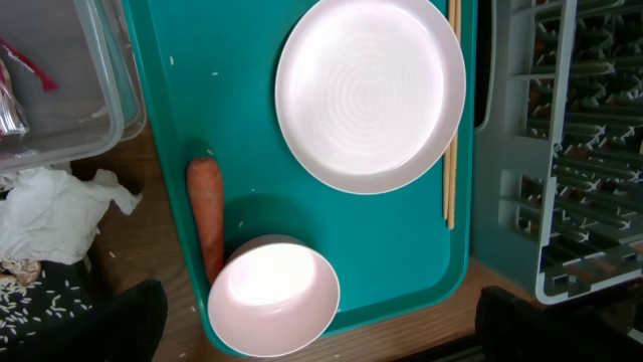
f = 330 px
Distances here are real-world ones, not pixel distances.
The direct distance between the spot at pixel <179, 28> and the spot at pixel <345, 35> works out to 0.138 meters.
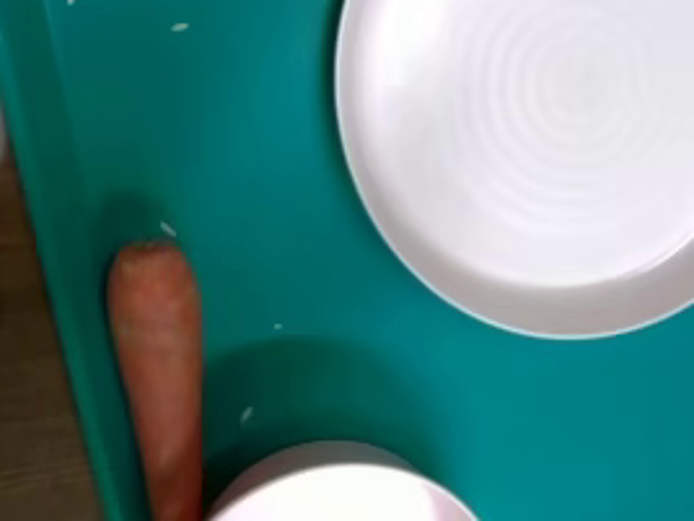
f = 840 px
The direct distance between the spot at pixel <620, 361> and the spot at pixel <356, 270> works out to 0.118 meters.
